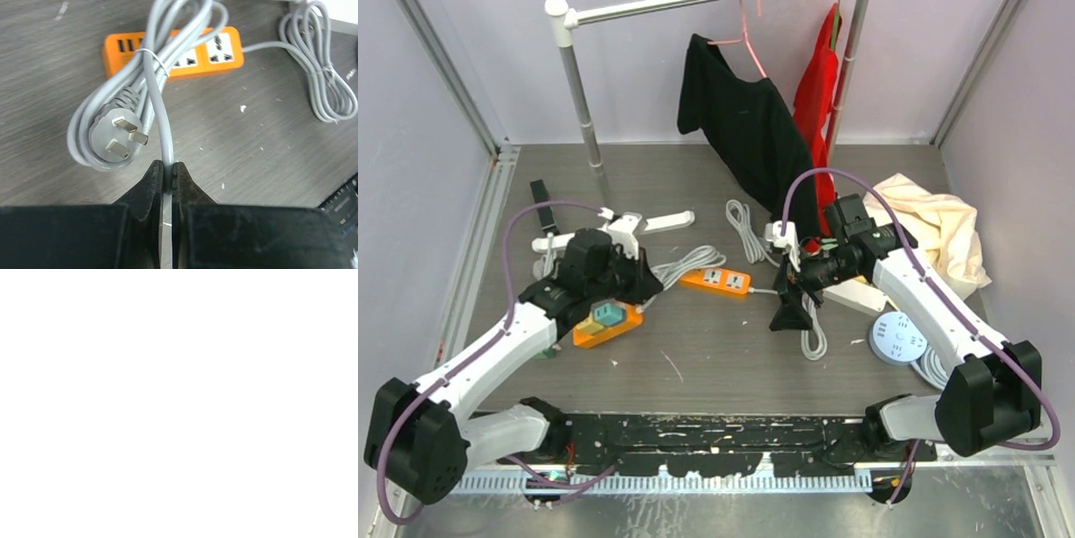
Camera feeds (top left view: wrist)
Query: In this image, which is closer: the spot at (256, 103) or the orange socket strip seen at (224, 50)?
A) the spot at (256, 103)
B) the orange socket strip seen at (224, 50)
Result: B
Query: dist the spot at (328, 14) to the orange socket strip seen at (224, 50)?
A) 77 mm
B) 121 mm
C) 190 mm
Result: C
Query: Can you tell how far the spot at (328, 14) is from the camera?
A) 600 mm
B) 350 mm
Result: B
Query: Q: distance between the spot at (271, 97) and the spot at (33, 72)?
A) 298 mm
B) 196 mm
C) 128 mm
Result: A
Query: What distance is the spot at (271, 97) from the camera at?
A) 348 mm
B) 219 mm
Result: A
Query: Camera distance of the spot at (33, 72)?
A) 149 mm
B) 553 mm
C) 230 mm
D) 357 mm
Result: C
